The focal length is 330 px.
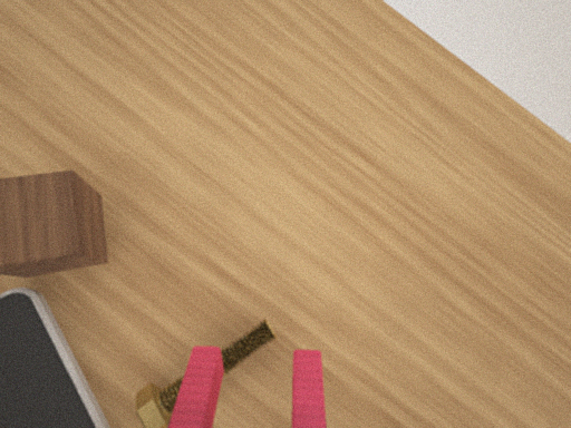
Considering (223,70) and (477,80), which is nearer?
(223,70)

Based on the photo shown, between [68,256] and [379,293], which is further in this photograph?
[379,293]

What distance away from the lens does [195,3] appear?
0.697 ft

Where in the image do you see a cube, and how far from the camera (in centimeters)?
[49, 224], 13.1 centimeters

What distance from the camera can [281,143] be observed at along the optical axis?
0.198 metres

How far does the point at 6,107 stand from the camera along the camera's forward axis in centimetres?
17.5

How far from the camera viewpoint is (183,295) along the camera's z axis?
0.167 m

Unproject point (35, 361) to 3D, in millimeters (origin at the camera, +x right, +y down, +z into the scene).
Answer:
(-107, 63, 142)

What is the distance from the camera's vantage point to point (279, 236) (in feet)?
0.601

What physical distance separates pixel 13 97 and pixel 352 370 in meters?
0.231

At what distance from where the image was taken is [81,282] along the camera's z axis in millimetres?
160

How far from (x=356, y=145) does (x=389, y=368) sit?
5.08 inches

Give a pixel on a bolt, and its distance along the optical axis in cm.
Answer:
[163, 401], 14.2 cm

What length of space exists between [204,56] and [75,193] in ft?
0.384

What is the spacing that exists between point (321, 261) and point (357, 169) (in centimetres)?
6.1

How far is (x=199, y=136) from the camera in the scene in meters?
0.190

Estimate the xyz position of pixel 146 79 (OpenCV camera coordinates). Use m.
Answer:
(-0.081, -0.078, 0.193)

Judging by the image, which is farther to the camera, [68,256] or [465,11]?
[465,11]

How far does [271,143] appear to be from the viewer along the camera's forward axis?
197mm
